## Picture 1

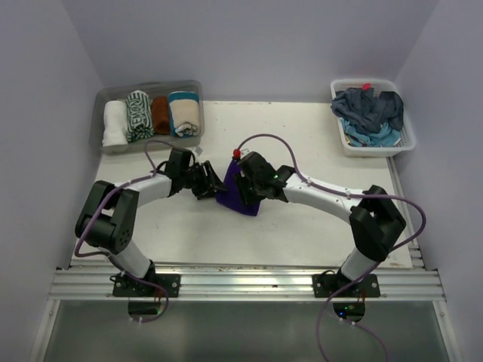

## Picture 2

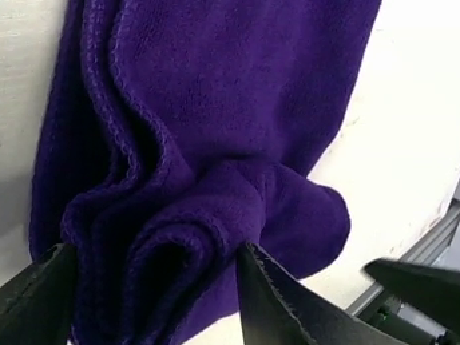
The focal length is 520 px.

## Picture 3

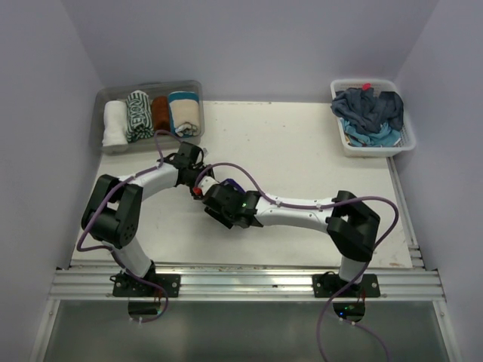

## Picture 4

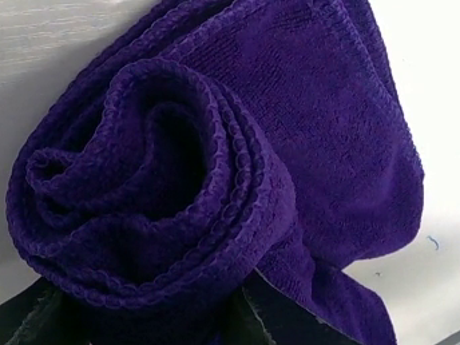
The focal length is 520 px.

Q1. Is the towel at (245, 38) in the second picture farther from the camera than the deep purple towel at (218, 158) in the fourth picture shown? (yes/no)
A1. Yes.

